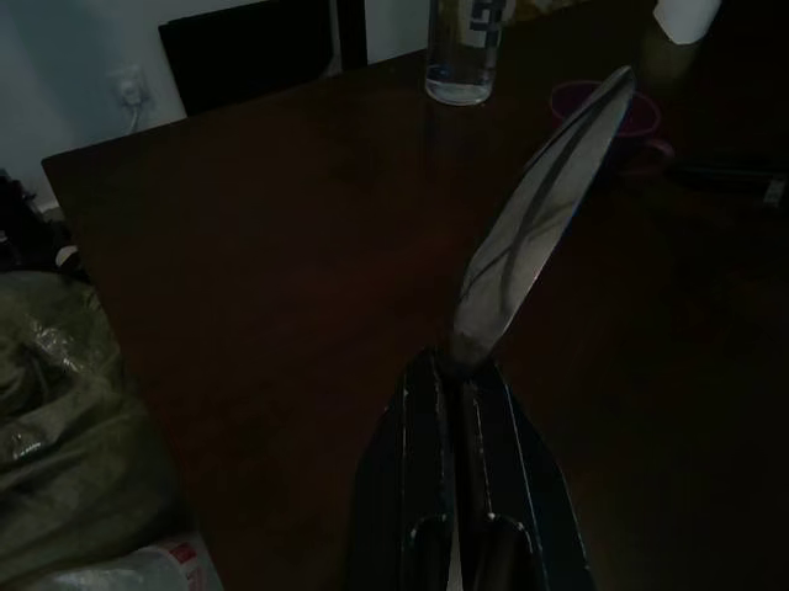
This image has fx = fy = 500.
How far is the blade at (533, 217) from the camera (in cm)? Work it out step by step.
Physical size ~ 5.7 cm
Edges: (453, 356), (621, 68)
Apparent size = sqrt((621 - 453)**2 + (356 - 68)**2) = 333 px
Depth = focal length * physical size / apparent size = 500 * 5.7 / 333 = 8.6 cm
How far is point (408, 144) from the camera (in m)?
0.48
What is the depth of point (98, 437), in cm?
65.1
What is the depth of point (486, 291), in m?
0.08
